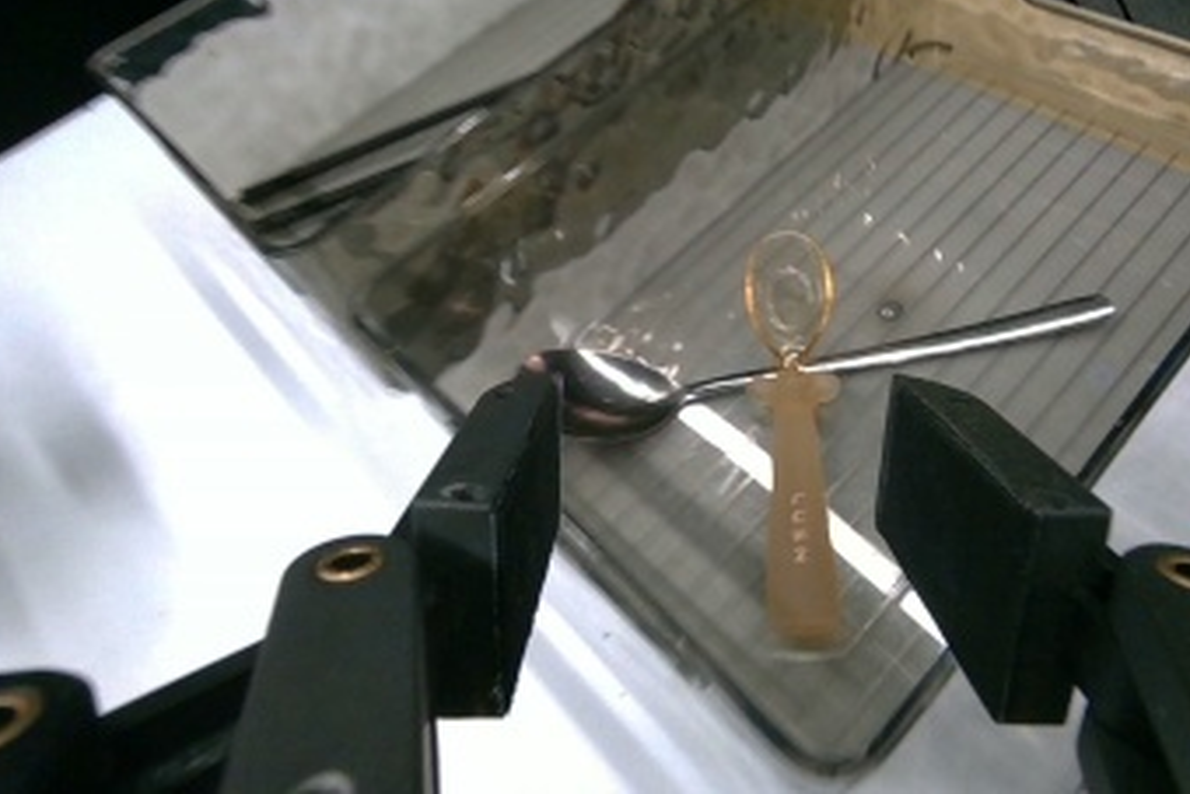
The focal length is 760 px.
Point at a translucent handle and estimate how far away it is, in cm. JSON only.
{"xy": [803, 610], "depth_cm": 19.5}
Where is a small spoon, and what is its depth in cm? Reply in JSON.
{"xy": [624, 400], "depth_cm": 24.0}
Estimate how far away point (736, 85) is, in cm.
24.9
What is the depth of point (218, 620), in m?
0.236
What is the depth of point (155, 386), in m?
0.293
